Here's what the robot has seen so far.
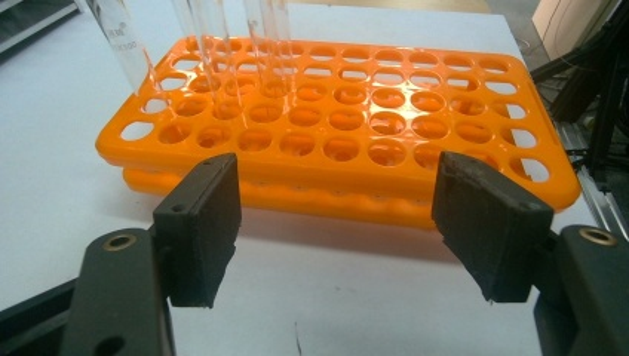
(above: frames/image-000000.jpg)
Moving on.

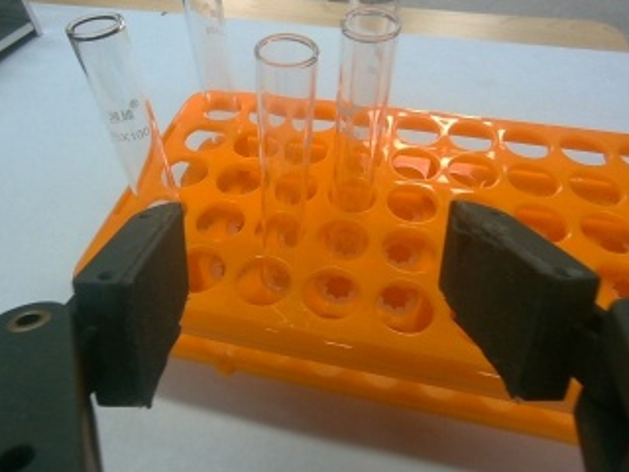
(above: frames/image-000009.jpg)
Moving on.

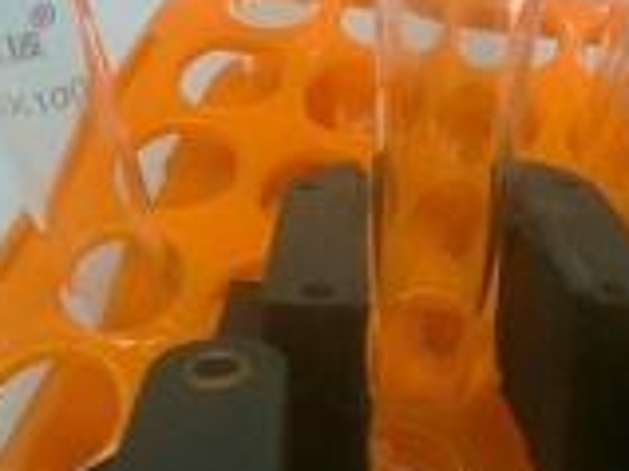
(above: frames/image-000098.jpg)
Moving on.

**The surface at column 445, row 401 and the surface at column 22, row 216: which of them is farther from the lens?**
the surface at column 22, row 216

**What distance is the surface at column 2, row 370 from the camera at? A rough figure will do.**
12 cm

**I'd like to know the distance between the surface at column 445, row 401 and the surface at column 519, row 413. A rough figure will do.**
1 cm

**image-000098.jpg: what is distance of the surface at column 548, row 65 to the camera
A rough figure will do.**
15 cm

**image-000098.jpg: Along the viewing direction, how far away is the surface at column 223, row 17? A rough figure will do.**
16 cm

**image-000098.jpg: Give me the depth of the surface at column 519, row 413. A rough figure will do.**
9 cm

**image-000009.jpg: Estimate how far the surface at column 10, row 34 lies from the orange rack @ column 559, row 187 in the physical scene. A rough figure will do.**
39 cm

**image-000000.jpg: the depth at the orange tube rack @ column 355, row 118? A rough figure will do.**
18 cm

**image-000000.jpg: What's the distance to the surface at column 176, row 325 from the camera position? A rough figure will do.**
15 cm

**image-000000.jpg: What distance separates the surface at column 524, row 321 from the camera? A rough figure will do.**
15 cm

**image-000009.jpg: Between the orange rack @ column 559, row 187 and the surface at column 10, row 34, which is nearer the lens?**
the orange rack @ column 559, row 187

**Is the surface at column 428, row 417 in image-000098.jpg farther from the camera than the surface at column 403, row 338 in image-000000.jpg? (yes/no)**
no

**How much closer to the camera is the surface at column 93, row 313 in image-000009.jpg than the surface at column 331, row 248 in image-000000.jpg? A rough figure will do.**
11 cm

